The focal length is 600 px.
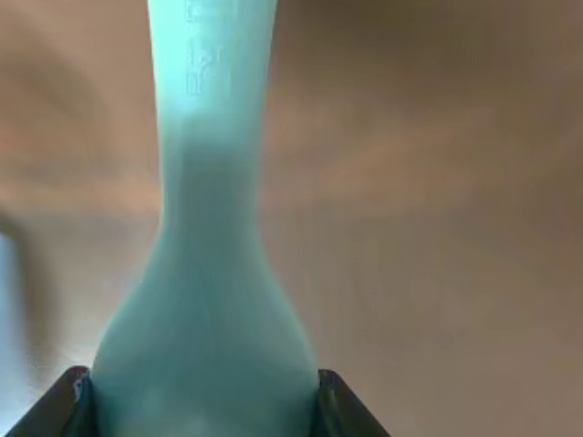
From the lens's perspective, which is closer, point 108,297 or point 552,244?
point 108,297

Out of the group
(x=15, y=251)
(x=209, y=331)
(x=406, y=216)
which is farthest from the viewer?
(x=406, y=216)

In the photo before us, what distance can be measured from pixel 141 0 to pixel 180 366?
0.721ft

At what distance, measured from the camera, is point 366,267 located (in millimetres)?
283

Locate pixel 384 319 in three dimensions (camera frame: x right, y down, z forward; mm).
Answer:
(41, 46, 285)

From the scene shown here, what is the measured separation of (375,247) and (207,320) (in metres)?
0.202

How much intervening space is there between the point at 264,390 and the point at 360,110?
0.207 meters

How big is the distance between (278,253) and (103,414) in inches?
7.43

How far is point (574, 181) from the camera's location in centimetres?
29.5

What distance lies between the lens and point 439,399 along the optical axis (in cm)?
29.0

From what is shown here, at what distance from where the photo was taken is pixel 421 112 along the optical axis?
0.930ft

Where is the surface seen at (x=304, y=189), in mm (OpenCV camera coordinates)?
(5, -13, 277)

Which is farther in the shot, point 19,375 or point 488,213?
point 488,213

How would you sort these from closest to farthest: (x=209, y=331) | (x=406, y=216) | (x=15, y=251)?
(x=209, y=331) < (x=15, y=251) < (x=406, y=216)

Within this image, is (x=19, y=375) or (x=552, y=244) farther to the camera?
(x=552, y=244)

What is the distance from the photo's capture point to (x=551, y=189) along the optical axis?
0.294 meters

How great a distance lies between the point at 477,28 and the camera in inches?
11.25

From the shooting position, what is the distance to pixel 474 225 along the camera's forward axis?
0.289 m

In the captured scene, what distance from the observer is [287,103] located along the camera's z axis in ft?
0.900

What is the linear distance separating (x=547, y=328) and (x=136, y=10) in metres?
0.239

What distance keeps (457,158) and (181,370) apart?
0.740ft

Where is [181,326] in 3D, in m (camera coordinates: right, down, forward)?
(-0.016, 0.016, 0.086)

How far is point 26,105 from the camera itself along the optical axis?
0.256m
